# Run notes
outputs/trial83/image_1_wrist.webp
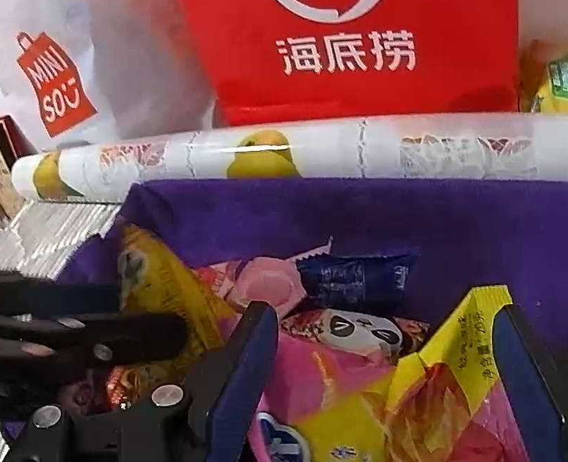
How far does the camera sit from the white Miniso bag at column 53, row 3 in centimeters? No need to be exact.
27 centimetres

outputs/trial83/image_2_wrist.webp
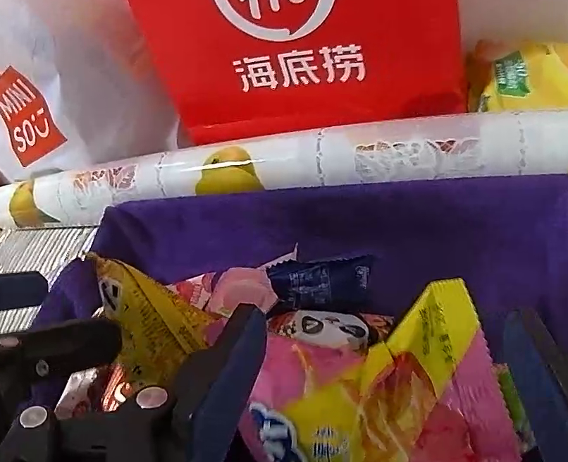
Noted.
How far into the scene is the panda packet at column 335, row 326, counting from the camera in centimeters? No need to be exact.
19 centimetres

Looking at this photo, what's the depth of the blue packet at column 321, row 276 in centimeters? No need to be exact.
20 centimetres

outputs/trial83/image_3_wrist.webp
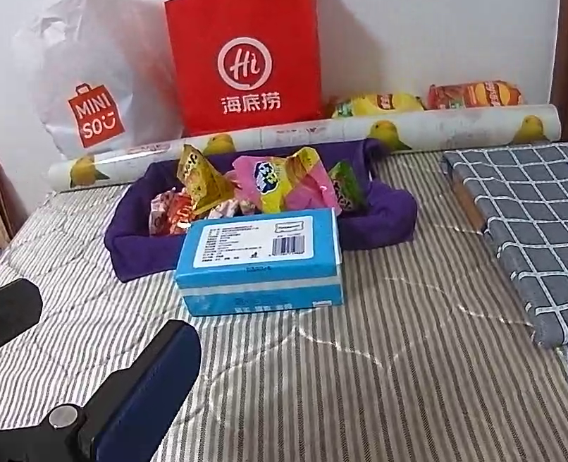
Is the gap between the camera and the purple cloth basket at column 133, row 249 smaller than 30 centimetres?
no

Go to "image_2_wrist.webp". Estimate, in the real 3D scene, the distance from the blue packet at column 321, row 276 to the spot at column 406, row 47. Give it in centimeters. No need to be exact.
15 centimetres

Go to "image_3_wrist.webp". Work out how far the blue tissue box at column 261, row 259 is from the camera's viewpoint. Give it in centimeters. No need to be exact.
39 centimetres

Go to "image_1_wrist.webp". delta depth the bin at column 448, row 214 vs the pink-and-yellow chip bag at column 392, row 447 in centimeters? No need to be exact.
13 centimetres

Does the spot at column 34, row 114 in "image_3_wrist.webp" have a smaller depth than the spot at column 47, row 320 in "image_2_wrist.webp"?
no

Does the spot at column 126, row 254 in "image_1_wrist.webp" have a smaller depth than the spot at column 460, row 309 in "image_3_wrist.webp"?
yes

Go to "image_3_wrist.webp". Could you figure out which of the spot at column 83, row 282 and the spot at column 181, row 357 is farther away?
the spot at column 83, row 282

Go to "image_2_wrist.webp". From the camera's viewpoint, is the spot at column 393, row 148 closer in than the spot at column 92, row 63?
yes

